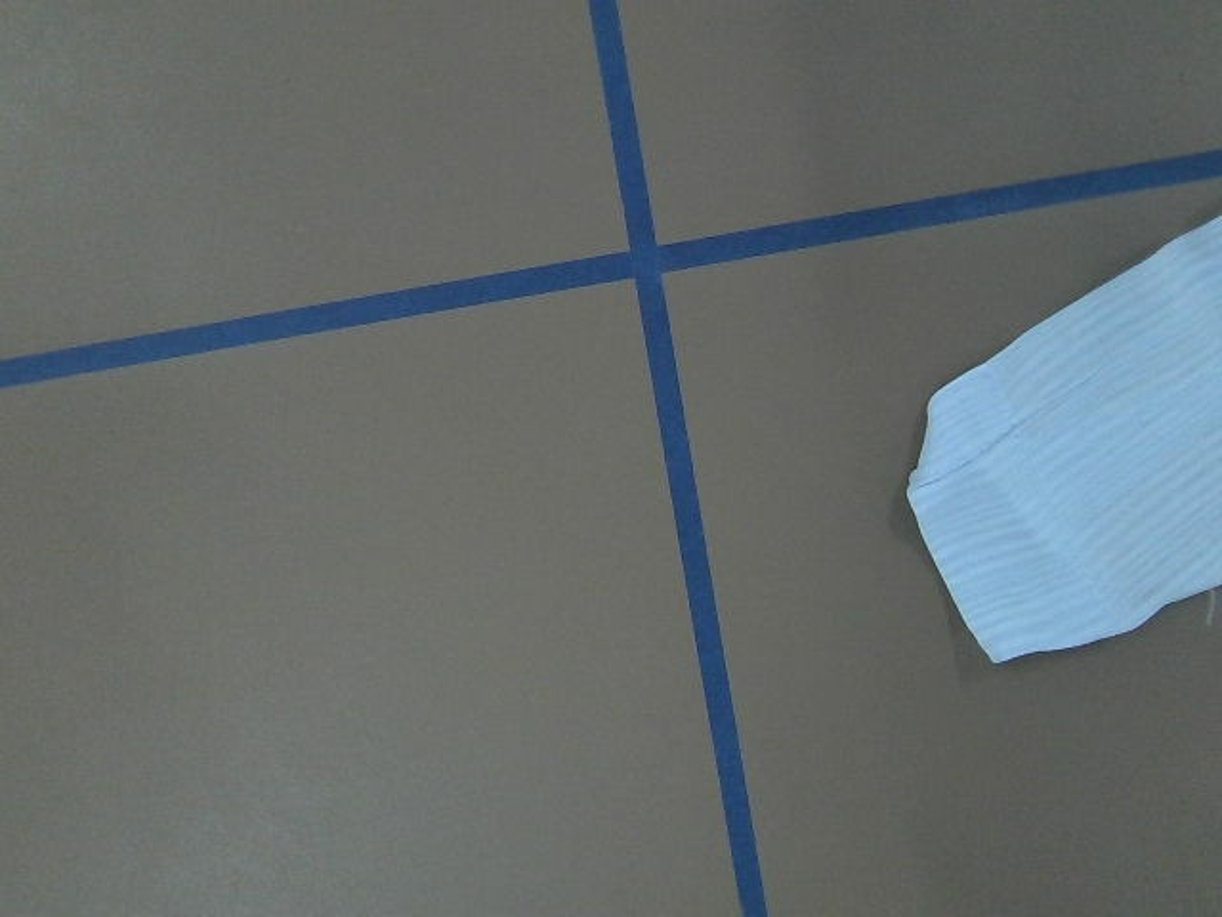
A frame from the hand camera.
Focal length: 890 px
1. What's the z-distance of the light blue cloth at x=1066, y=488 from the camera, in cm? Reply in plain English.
From where the picture was taken, the light blue cloth at x=1066, y=488 is about 32.9 centimeters away.
